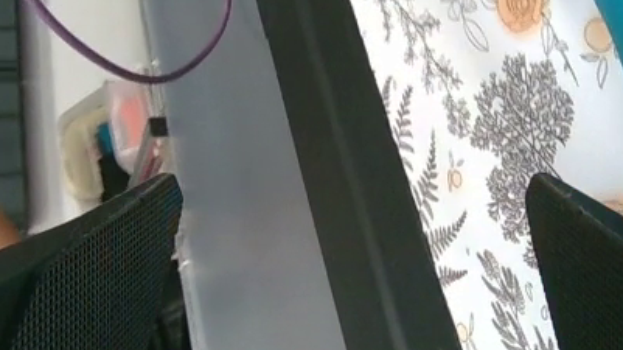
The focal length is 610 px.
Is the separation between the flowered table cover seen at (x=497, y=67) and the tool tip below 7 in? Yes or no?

Yes

